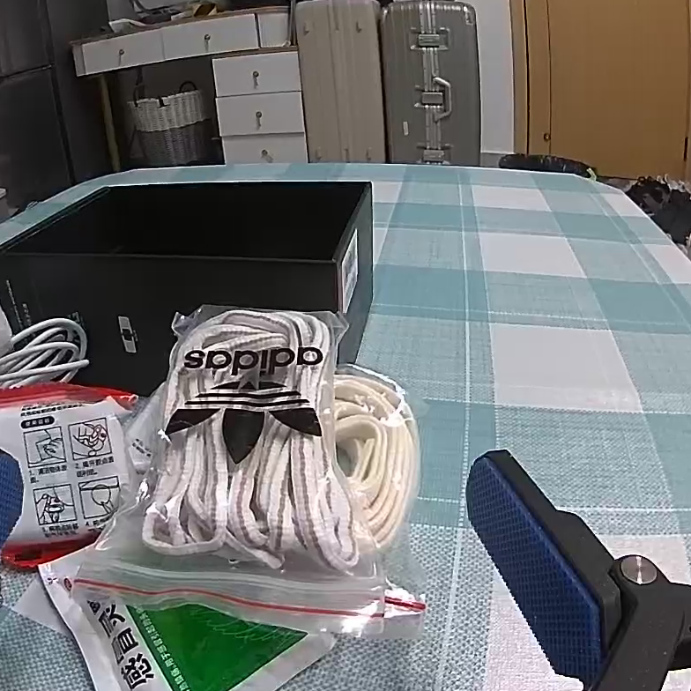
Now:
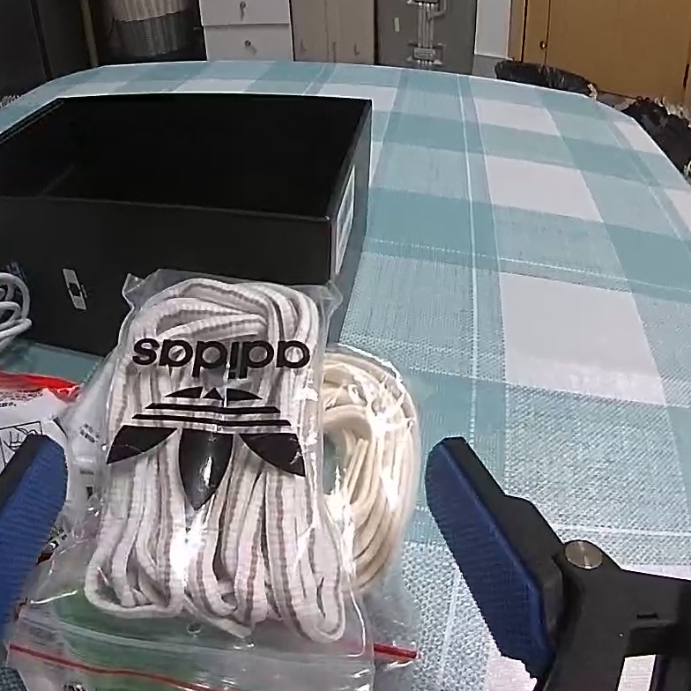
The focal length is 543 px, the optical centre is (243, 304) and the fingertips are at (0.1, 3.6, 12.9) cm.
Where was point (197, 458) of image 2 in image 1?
[236, 429]
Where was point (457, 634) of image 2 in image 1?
[461, 593]
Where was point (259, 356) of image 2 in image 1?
[283, 359]
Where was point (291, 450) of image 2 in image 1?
[310, 419]
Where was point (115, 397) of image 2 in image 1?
[169, 395]
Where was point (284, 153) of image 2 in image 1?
[299, 219]
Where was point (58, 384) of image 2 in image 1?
[120, 393]
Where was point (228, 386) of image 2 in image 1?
[260, 379]
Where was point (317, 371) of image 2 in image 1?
[330, 373]
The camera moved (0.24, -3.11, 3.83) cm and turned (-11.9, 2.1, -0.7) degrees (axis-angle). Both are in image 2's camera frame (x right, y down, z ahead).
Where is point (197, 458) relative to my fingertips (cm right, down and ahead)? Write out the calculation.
In image 1: (236, 429)
Lens distortion: small
Corrected for the turn = (236, 429) rotated by (11.9, -2.1, 0.7) degrees = (216, 314)
Shift in y = 314 − 458 = -144 px
Pixels from centre = 314 − 304 = 10 px
Depth = (focal length × move down − pixels from centre × move ahead) / shift = (543 × (-3.11) − 10 × 3.83) / (-144) = (-1688.73 − 38.3) / (-144) = -1727.03 / (-144) = 12.0 cm
Right of the camera = (x − centre x) × depth / focal length = (197 − 243) × 12.0 / 543 = -1.0 cm
Down from the camera = (y − centre y) × depth / focal length = (458 − 304) × 12.0 / 543 = 3.4 cm
From the fingertips = (right, down, depth) − fingertips = (-1.0, 3.4, 12.0) − (0.1, 3.6, 12.9) = (-1.1, -0.2, -0.9) cm
Between the fingers? yes
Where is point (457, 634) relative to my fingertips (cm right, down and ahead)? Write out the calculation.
In image 1: (461, 593)
Lens distortion: too large to triangulate
Depth ≈ 12.0 cm
Right of the camera ≈ 5.9 cm
Down from the camera ≈ 9.0 cm
From the fingertips = (right, down, depth) − fingertips = (5.9, 9.0, 12.0) − (0.1, 3.6, 12.9) = (5.8, 5.4, -0.9) cm
Between the fingers? no
